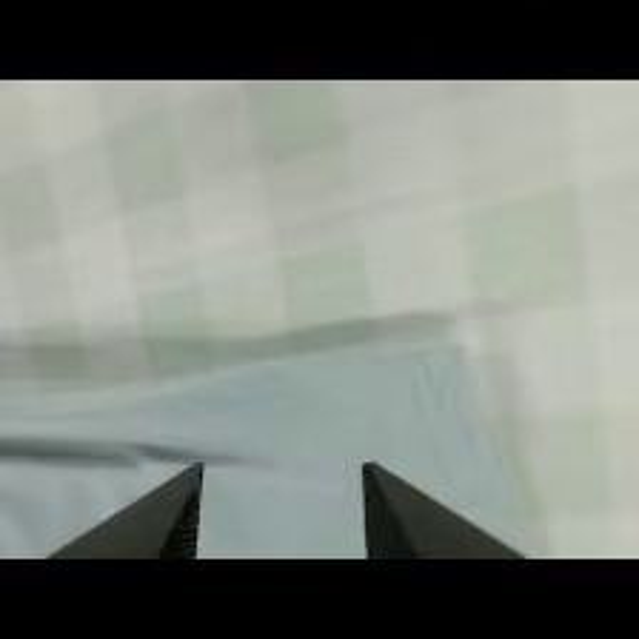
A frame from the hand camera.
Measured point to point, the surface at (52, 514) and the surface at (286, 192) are 24 cm apart.
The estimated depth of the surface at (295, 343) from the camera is 30 cm.
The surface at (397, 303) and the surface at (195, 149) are 12 cm apart.
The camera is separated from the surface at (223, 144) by 29 cm.
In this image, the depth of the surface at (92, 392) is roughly 36 cm.
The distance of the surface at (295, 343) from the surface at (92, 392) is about 13 cm.
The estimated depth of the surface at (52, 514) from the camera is 39 cm.
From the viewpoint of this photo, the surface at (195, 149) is 30 cm away.
